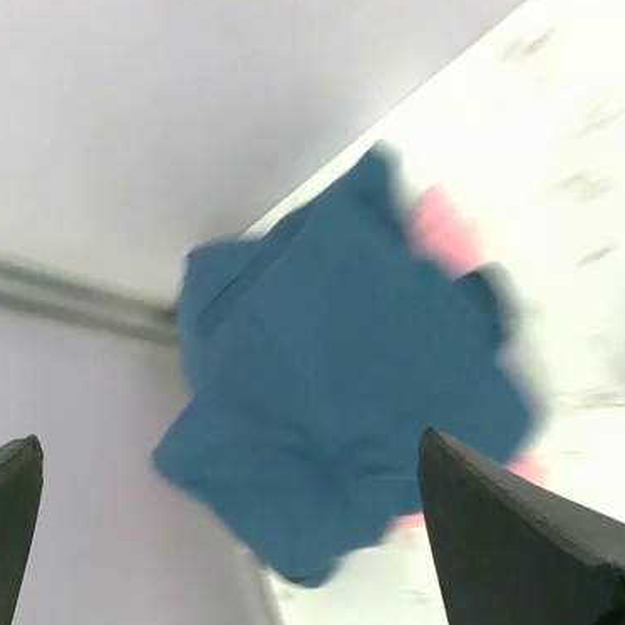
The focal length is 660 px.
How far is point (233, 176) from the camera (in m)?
0.480
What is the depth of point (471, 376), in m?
0.354
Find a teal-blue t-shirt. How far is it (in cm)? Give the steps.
Location: (342, 384)
Edges: (166, 477), (483, 269)
Size in pixels = √((483 - 166)² + (477 - 269)²) = 379 px
Actual size ≈ 22.4 cm
Distance = focal length · actual size / size in pixels = 660 · 22.4 / 379 = 39.0 cm
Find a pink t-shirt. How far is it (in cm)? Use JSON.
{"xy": [446, 230], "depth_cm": 41.3}
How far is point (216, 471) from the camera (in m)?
0.393
